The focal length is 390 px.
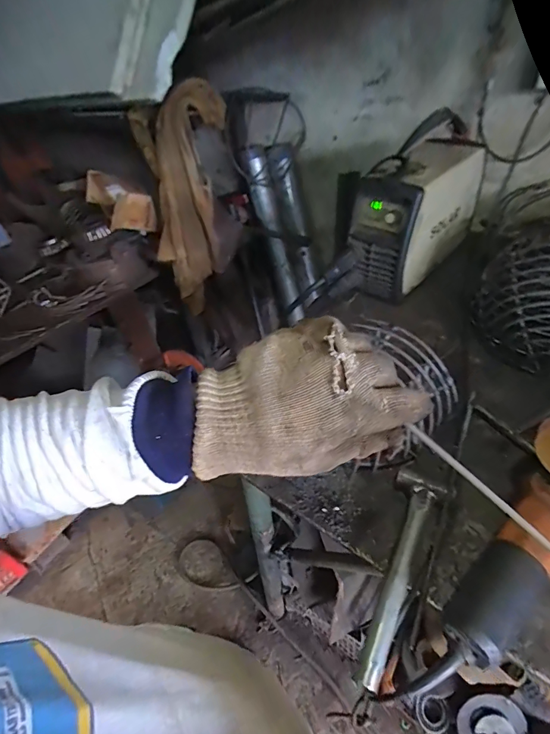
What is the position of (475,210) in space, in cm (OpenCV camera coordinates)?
(46.3, -36.1, 91.4)

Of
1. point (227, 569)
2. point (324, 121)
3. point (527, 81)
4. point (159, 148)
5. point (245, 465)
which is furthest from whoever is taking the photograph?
point (227, 569)

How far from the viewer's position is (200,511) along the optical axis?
1446 millimetres

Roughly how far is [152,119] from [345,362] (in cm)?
95.3

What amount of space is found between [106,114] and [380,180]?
856 millimetres

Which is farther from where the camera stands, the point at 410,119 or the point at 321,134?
the point at 321,134

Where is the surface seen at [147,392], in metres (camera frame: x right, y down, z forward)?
(-0.086, 0.017, 0.263)

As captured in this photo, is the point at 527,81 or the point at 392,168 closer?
the point at 392,168

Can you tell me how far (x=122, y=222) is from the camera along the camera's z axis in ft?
3.746

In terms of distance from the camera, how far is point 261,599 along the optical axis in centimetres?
121.1

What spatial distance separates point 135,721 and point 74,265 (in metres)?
1.282

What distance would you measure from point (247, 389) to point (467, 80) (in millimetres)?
1042

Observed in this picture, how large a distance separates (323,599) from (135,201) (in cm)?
120.7

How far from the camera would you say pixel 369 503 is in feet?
1.650

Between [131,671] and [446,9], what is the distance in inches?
47.86

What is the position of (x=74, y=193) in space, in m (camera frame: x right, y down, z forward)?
(-0.757, -0.655, 1.489)

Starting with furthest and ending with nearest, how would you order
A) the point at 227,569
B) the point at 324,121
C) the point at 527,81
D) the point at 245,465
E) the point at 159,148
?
the point at 227,569, the point at 324,121, the point at 159,148, the point at 527,81, the point at 245,465

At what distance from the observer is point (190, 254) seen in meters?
1.085

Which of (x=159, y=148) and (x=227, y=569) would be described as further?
(x=227, y=569)

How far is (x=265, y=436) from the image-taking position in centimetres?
23.2

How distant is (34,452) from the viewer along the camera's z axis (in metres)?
0.268

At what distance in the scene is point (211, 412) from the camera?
0.783ft

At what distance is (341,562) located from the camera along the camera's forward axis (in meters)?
0.673
